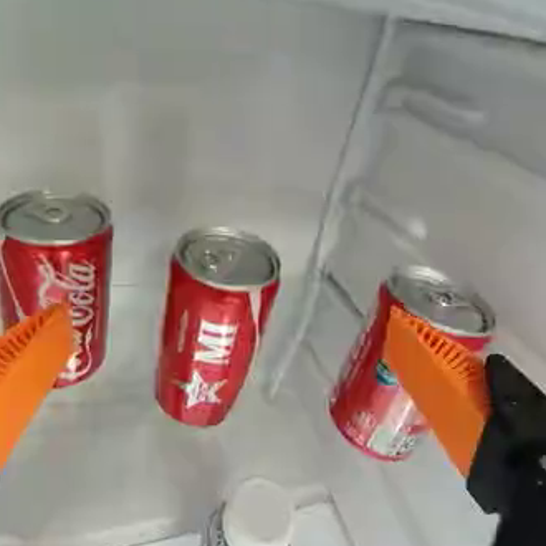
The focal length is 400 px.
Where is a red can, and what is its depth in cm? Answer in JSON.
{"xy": [217, 331], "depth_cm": 19.1}
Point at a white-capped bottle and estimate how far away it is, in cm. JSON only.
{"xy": [258, 525], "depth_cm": 22.0}
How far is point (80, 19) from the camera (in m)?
0.238
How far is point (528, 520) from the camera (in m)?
0.089
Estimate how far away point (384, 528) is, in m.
0.306
